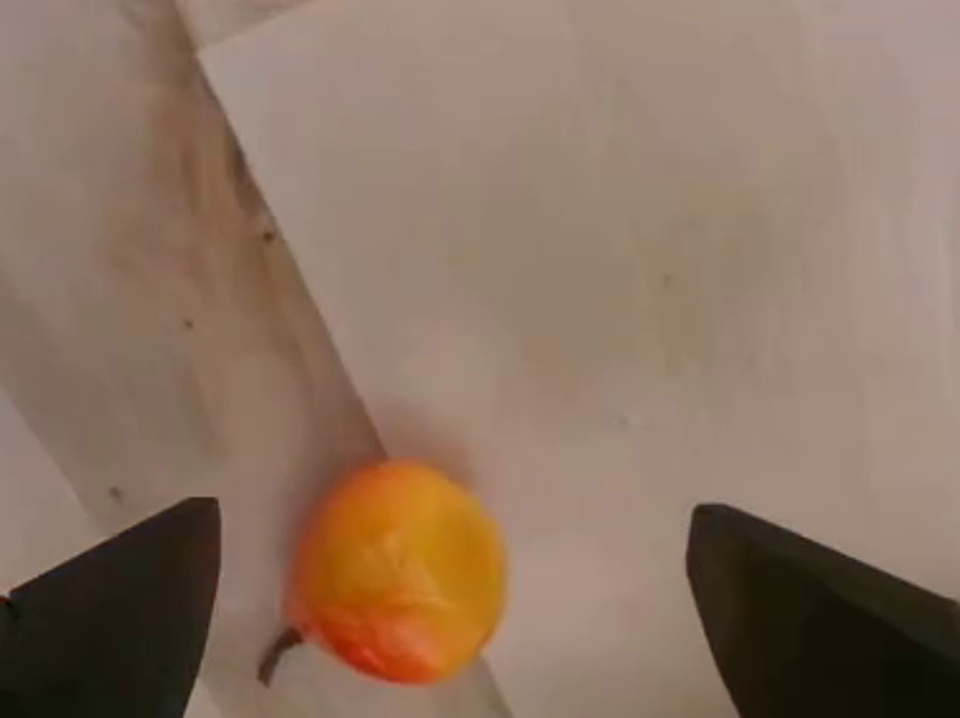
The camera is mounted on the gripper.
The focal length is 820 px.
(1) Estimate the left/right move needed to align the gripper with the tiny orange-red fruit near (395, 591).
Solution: Around 10 millimeters to the left.
